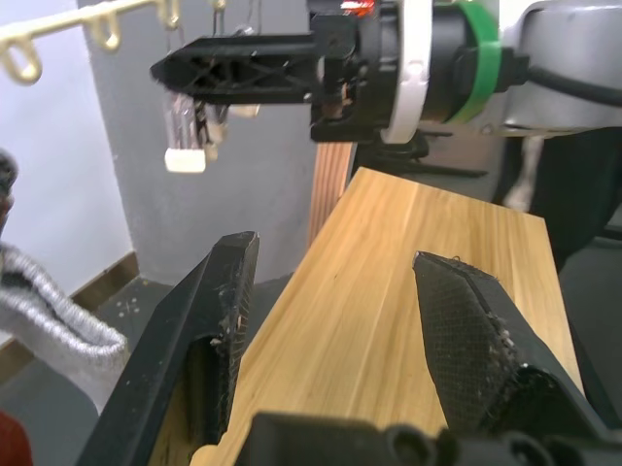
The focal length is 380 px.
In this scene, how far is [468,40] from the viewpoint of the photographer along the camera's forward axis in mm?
141

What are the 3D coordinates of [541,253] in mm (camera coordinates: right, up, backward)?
(298, -28, -486)

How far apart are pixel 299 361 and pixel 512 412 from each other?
295 mm

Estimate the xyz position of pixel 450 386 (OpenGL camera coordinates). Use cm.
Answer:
(2.9, -3.1, -7.7)

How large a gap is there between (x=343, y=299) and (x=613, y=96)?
0.293 m

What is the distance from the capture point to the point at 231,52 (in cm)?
13.9

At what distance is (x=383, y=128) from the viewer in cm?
16.7

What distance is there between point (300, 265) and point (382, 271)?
0.300 ft

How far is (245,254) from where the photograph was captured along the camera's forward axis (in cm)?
7.9

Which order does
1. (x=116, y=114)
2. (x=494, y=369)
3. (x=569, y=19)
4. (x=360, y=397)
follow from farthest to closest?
(x=116, y=114)
(x=360, y=397)
(x=569, y=19)
(x=494, y=369)

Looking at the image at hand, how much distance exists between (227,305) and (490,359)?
4.6 cm

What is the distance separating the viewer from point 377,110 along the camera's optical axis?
0.157 meters

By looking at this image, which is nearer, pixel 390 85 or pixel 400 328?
pixel 390 85

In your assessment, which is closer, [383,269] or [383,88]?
[383,88]

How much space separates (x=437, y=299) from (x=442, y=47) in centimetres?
10.2

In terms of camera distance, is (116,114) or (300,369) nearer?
(300,369)

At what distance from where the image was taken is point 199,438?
67 mm

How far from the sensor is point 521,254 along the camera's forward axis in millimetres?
475

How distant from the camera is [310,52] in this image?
0.457ft

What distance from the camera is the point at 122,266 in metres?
1.067

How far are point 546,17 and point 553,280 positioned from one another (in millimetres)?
393

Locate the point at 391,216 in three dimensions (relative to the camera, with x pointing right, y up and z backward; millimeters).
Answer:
(107, 21, -502)

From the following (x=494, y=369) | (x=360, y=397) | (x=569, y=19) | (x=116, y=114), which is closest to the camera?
(x=494, y=369)
